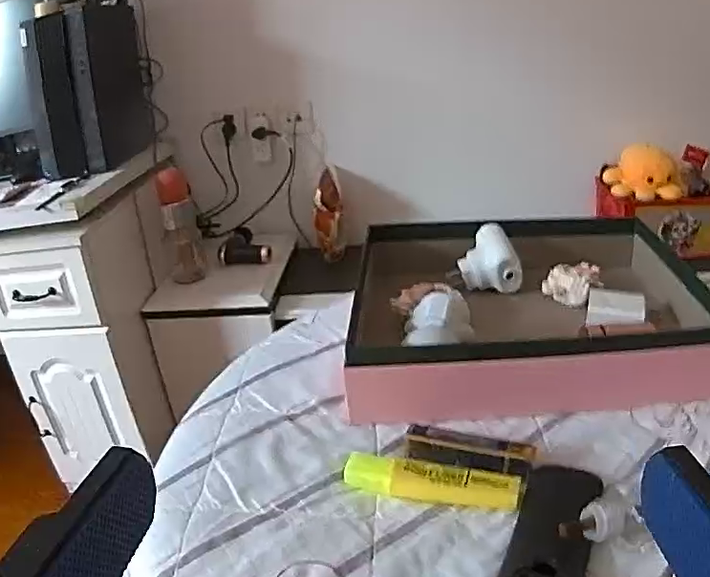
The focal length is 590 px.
Operator: Distance from the spot at (390, 92) to the spot at (483, 556)? Give it in centimeters. Leave out the unit.
Robot: 125.5
Operator: What's the depth of the spot at (552, 334) in this frame? Give it in centimeters. Leave out the unit.
Robot: 45.9
Operator: Please determine whether the spot at (545, 151) is closer to the camera than the spot at (250, 373).
Robot: no
Operator: How much more distant than the spot at (483, 556) is the spot at (477, 33)? Give it in centimeters. Leave out the unit.
Robot: 102.5
Operator: Can you see whether the spot at (390, 92) or the spot at (114, 8) is farther from the camera?
Robot: spot at (390, 92)
Operator: how far is it the spot at (477, 33) to the spot at (552, 334)
Give it in centimeters. Leave out the unit.
Robot: 106.9
Operator: Now find how far the spot at (114, 8) is from the spot at (250, 373). Give it in centimeters. Leave out the unit.
Robot: 107.9
